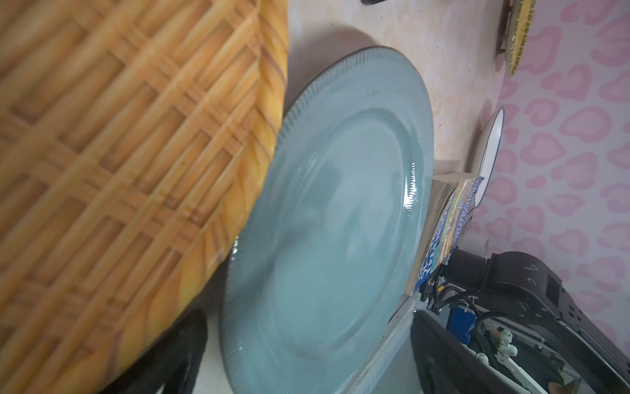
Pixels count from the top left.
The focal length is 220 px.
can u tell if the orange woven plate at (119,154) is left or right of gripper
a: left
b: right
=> a
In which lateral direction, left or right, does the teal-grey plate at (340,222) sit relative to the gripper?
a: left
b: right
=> b
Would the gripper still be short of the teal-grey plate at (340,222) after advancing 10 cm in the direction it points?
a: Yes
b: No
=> b
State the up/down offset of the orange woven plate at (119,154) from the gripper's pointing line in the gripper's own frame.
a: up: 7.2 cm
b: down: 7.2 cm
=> a
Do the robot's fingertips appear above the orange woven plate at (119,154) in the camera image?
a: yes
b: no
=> b
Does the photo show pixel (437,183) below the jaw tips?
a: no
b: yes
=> a
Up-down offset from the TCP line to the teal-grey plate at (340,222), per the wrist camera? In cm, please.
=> up: 1.1 cm
